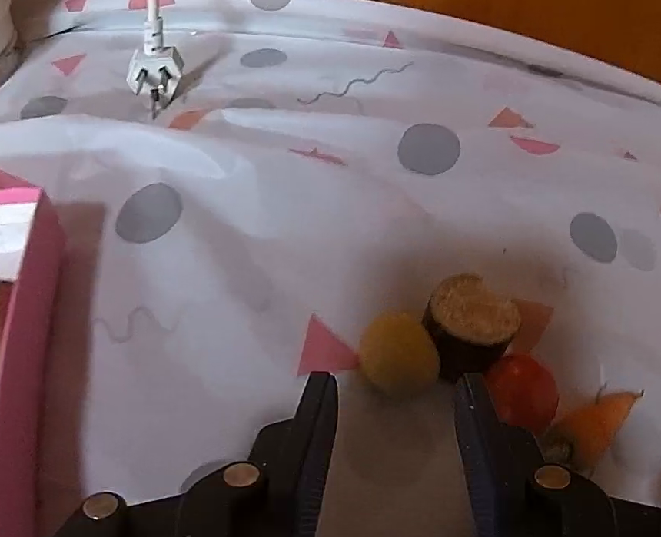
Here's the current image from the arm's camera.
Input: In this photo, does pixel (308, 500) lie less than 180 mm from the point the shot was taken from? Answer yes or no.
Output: yes
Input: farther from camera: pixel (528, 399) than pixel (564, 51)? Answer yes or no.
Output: no
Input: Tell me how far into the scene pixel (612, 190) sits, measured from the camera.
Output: approx. 230 mm
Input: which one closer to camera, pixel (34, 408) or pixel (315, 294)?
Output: pixel (34, 408)
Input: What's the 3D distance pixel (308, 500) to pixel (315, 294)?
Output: approx. 99 mm
